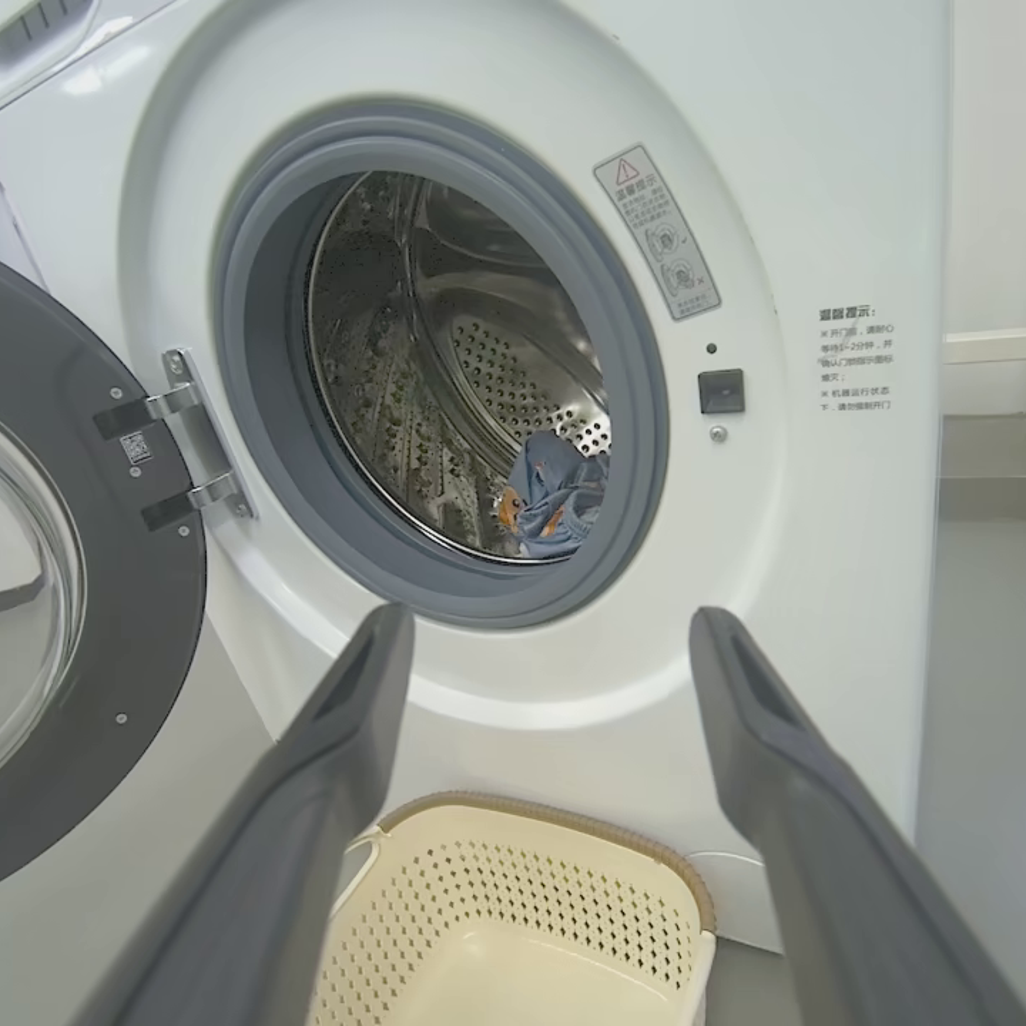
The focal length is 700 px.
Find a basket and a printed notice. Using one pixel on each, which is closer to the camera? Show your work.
Basket: pixel (522, 916), depth ≈ 57.2 cm
Printed notice: pixel (629, 175), depth ≈ 31.3 cm
Compare the depths: 31.3 < 57.2
Closer to the camera: printed notice
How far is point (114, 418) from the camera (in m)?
0.474
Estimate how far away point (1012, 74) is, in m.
0.811
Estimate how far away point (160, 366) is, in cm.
51.4
